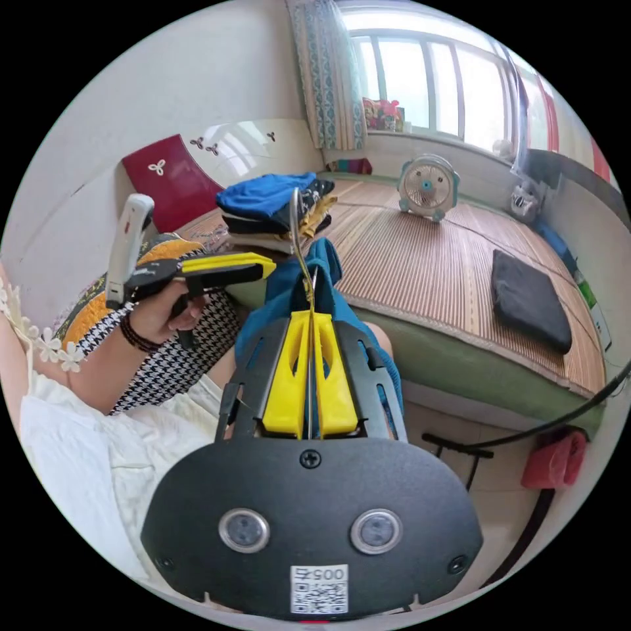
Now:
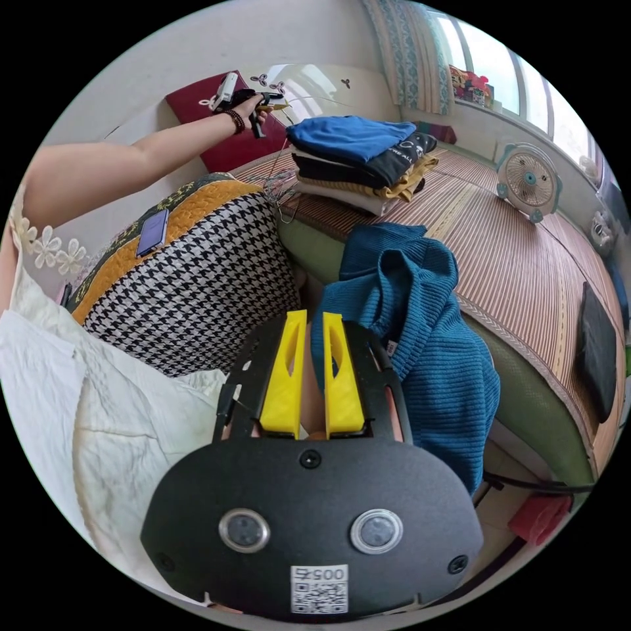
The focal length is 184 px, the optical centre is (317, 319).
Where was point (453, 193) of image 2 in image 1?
[357, 220]
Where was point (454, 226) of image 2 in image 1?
[353, 247]
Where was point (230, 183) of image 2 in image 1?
[176, 242]
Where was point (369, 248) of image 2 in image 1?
[283, 279]
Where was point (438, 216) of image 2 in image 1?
[340, 243]
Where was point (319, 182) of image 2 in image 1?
[243, 235]
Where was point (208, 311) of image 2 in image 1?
[168, 350]
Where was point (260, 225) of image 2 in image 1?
hidden
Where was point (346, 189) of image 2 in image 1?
[263, 238]
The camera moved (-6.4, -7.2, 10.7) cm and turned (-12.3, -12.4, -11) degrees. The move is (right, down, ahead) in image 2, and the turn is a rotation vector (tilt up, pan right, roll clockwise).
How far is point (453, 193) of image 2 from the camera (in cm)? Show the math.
In image 1: (357, 220)
Lens distortion: too large to triangulate
Estimated depth ≈ 42.3 cm
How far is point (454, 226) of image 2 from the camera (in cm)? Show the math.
In image 1: (353, 247)
Lens distortion: too large to triangulate
Estimated depth ≈ 35.3 cm
